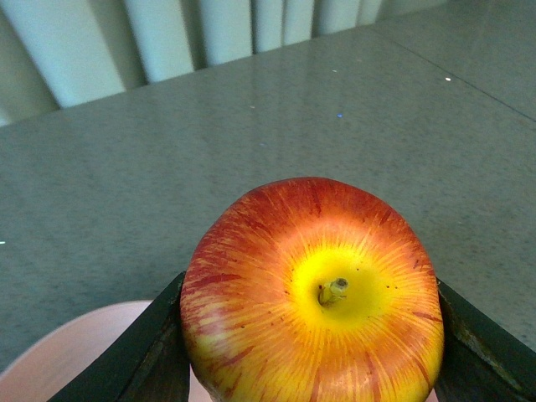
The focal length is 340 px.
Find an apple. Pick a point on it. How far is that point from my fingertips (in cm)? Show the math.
Where the fingertips would meet: at (297, 276), depth ≈ 10.2 cm
Apple: at (310, 297), depth ≈ 7.5 cm
Forward = object depth − fingertip depth = 7.5 − 10.2 = -2.7 cm
Right of the fingertips ≈ 0.1 cm
Down from the fingertips ≈ -0.1 cm
Total distance = √(forward² + right² + down²) = √((-2.7)² + 0.1² + (-0.1)²) = 2.7 cm
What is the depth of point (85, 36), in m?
0.405
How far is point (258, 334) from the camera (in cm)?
6.8
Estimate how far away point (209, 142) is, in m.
0.397
